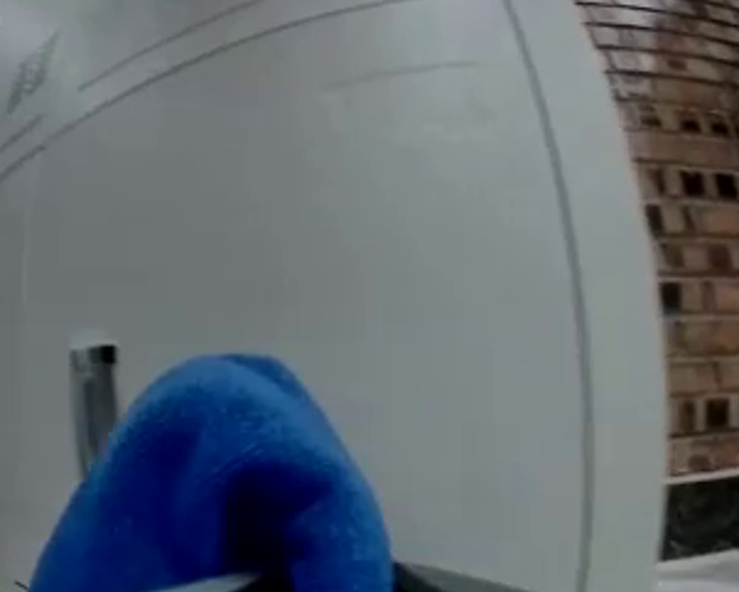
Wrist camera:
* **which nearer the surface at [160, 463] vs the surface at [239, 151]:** the surface at [160, 463]
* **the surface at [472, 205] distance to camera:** 13.7 centimeters
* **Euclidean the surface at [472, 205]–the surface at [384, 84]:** 6.7 centimeters
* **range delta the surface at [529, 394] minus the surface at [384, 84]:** -3.4 centimeters
